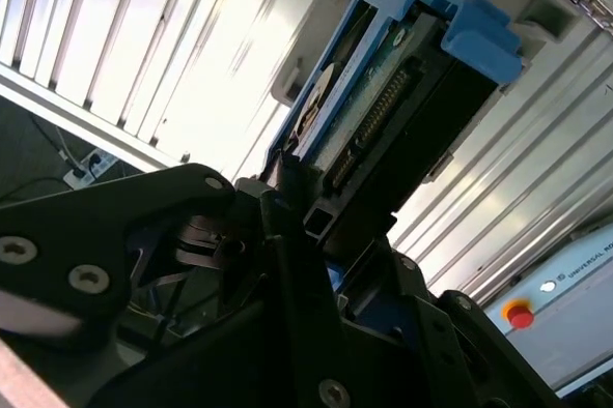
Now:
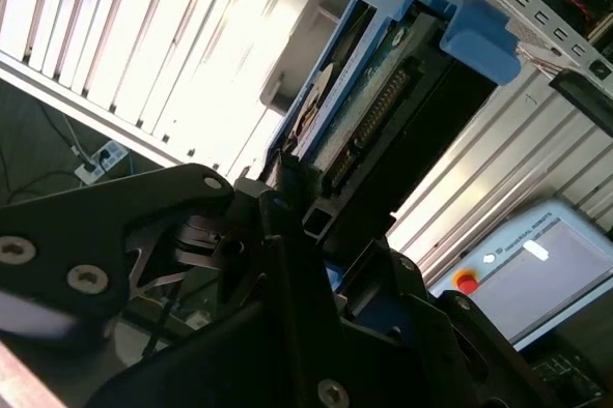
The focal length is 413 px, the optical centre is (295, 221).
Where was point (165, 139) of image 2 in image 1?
[153, 142]
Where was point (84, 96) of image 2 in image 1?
[52, 90]
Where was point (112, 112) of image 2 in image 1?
[88, 109]
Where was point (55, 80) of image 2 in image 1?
[15, 69]
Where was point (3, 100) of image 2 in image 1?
out of view
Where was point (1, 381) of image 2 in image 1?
on the gripper
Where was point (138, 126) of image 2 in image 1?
[120, 127]
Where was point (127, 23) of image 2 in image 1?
out of view
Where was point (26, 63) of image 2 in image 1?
out of view
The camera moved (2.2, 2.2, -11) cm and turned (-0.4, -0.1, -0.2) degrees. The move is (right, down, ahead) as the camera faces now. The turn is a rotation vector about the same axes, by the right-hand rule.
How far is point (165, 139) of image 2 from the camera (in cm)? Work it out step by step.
In image 1: (153, 142)
Lens distortion: small
With the camera's turn undone = (153, 142) rotated by (0.4, 0.1, 0.2) degrees = (154, 139)
Parallax in x = 154 - 165 = -11 px
Pixels from centre = 154 - 295 = -141 px
Depth = (focal length * move right - pixels from centre * move ahead) / parallax = (413 * 2.2 - (-141) * (-11)) / (-11) = (908.6 - 1551) / (-11) = -642.4 / (-11) = 58.4 cm
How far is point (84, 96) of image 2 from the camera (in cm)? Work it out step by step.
In image 1: (52, 90)
Lens distortion: small
With the camera's turn undone = (52, 90) rotated by (0.4, 0.1, 0.2) degrees = (53, 86)
Parallax in x = 53 - 84 = -31 px
Pixels from centre = 53 - 295 = -242 px
Depth = (focal length * move right - pixels from centre * move ahead) / parallax = (413 * 2.2 - (-242) * (-11)) / (-31) = (908.6 - 2662) / (-31) = -1753.4 / (-31) = 56.6 cm
